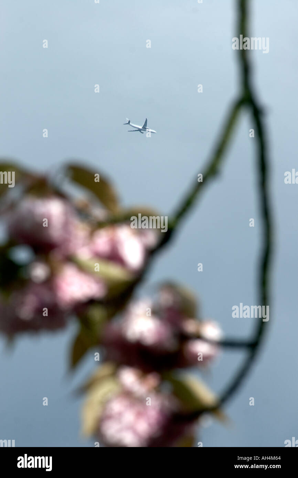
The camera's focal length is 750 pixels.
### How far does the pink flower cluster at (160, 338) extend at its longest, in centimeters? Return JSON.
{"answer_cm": 9.8}

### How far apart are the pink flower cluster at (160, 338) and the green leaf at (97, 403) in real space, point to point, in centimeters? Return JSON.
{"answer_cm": 8.7}

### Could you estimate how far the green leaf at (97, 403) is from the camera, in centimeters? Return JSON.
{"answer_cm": 65.9}

